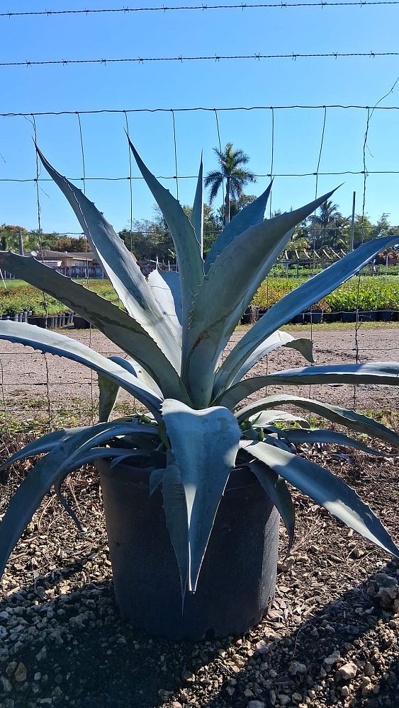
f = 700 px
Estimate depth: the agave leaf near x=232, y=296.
1.61 meters.

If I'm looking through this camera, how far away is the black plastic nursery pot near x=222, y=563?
1.71 meters.

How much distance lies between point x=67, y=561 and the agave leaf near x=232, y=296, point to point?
1.04 meters.

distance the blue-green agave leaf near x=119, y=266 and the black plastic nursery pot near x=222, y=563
0.79 meters.

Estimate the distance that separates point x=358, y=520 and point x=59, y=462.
0.67 meters.

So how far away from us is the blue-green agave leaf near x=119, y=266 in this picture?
1.81 meters.

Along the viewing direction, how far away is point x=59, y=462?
1.58 meters.

